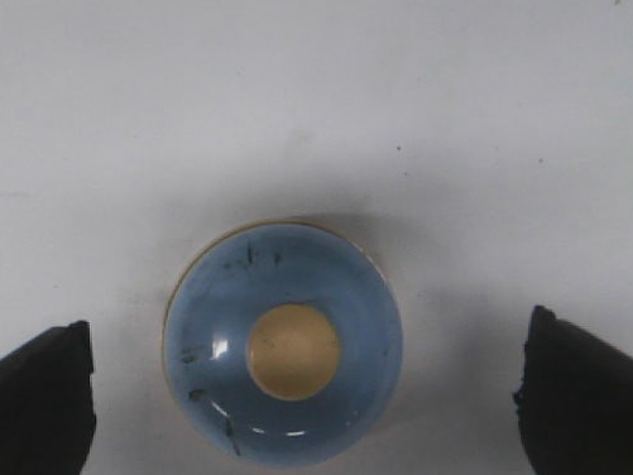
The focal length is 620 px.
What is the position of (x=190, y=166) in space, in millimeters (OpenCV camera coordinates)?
(-36, -21, 178)

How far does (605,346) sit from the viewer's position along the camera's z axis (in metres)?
0.089

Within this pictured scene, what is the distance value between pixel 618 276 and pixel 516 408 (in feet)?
0.161

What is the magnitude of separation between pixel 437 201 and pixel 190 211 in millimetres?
72

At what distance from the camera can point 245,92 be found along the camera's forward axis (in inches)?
7.12

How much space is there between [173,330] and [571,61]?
0.141m

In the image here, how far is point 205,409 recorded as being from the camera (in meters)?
0.140

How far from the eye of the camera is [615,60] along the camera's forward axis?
0.190 m

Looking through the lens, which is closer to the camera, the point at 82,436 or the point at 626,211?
the point at 82,436

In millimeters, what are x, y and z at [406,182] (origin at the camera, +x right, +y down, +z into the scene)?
(26, -16, 182)

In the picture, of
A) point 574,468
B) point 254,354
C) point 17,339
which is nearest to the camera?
point 574,468

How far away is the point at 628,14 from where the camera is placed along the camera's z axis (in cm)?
19.1

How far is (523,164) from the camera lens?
0.185 m

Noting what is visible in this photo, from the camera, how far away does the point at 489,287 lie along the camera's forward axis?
0.182 m

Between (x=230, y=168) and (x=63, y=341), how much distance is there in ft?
0.302

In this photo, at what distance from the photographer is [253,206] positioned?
0.585ft

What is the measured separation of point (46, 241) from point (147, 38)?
6.5 centimetres

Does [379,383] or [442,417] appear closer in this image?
[379,383]

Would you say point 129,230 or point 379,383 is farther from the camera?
point 129,230

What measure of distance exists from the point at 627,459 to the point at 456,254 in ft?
0.348

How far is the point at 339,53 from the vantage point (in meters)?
0.184

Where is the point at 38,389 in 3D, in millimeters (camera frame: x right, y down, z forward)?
(-39, 21, 87)

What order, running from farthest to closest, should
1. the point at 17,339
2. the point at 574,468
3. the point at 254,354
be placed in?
the point at 17,339 > the point at 254,354 > the point at 574,468
